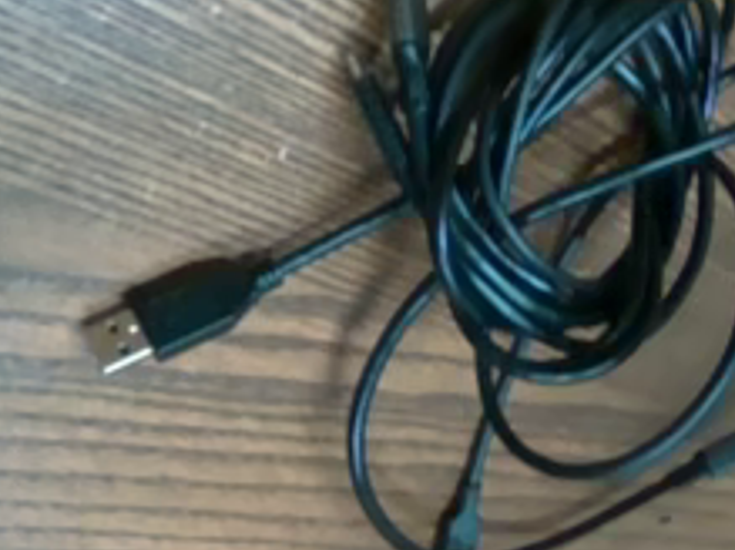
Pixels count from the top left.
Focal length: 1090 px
What depth would a depth sensor at the camera report for the spot at pixel (x=411, y=394), in inches? A rough figure will do. Answer in JSON.

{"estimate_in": 12}

What depth would a depth sensor at the camera report for the USB plug at pixel (x=169, y=313), in inches? A rough figure will do. Answer in JSON.

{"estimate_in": 10}

What depth would a depth sensor at the camera report for the coil at pixel (x=572, y=186), in inches? A rough figure will do. Answer in JSON.

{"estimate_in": 12}

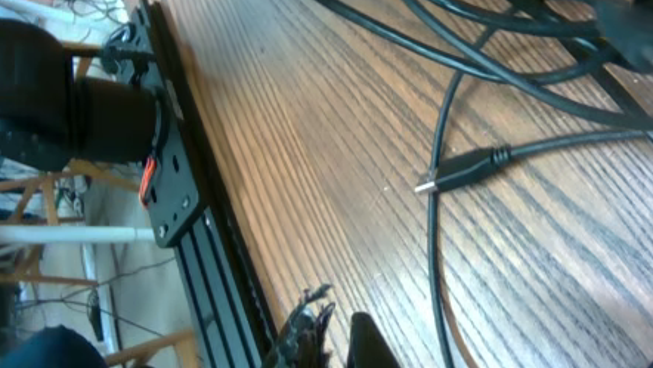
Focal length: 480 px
What depth would a depth sensor at the camera report for the spot at pixel (x=389, y=93), in inches? A rough figure will do. Answer in JSON.

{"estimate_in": 10}

What depth would a depth sensor at the camera report for the black rail at pixel (x=191, y=243), in inches? A rough figure will do. Answer in JSON.

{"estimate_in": 14}

What depth would a depth sensor at the camera report for the spot at pixel (x=421, y=105), in inches? A rough figure will do. Answer in JSON.

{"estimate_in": 10}

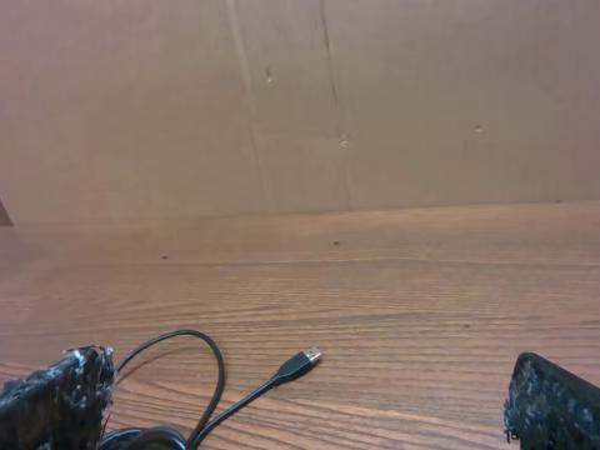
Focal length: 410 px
What depth would a depth sensor at the camera report for the USB plug at pixel (x=300, y=364), in inches? A rough figure will do. Answer in JSON.

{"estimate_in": 14}

What depth would a depth sensor at the camera report for the spot at pixel (x=426, y=200), in inches? A rough figure will do. Answer in JSON.

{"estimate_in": 24}

What depth would a depth sensor at the camera report for the brown cardboard wall at pixel (x=319, y=100), in inches? A rough figure will do. Answer in JSON.

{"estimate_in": 24}

